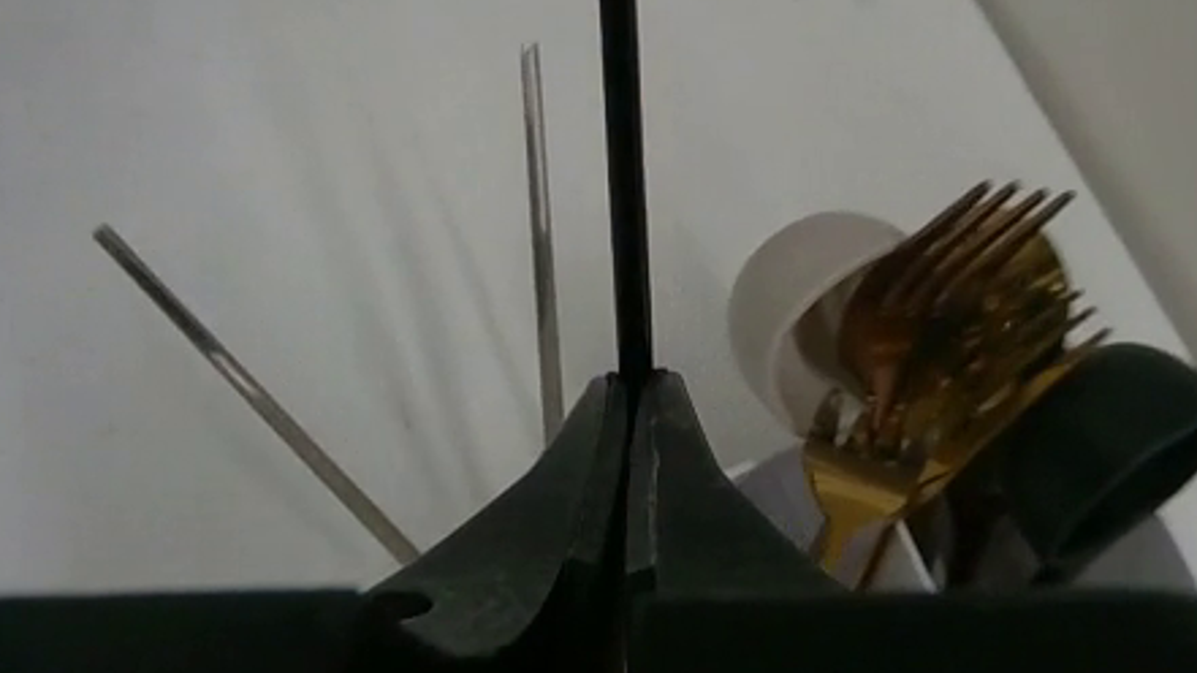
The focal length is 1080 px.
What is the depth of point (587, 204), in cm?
37.9
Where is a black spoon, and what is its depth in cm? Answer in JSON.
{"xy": [1106, 449], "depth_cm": 19.5}
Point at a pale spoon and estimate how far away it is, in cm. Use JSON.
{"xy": [788, 305], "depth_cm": 20.3}
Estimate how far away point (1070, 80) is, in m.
0.42
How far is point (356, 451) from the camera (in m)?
0.33
